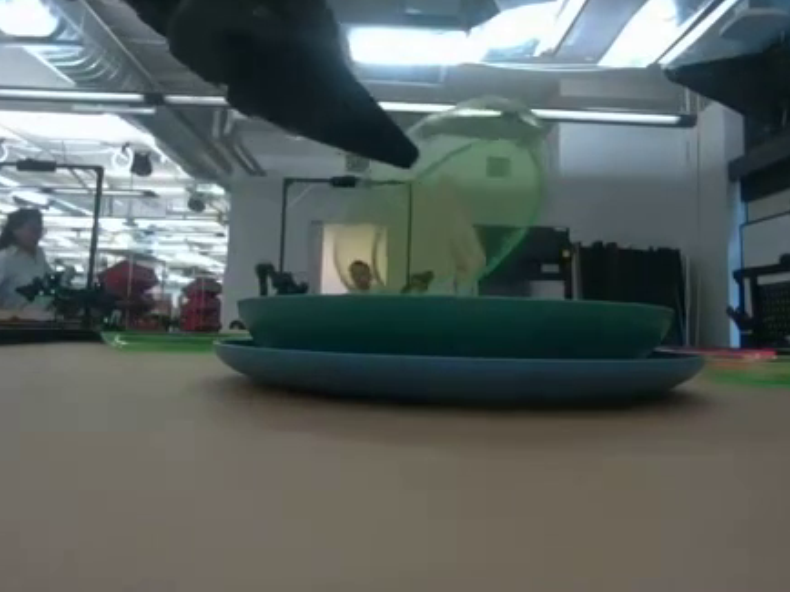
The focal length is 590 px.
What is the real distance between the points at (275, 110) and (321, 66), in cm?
3.3
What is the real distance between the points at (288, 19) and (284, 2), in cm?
0.7
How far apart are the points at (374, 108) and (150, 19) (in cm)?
11.5
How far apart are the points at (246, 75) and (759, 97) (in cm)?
36.5
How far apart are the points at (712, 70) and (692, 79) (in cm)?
1.5
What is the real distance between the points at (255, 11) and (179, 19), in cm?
2.8
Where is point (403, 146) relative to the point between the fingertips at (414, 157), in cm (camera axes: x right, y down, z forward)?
-0.6, -0.4, -0.7
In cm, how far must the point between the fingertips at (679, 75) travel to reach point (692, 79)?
1.3
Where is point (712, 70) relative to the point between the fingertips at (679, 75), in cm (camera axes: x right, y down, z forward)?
1.6, 0.2, -1.9
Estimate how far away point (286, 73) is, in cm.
27.2
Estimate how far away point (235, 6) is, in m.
0.215
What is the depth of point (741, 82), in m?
0.444
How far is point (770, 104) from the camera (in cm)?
42.3
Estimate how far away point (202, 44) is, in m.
0.217
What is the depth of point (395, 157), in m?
0.303
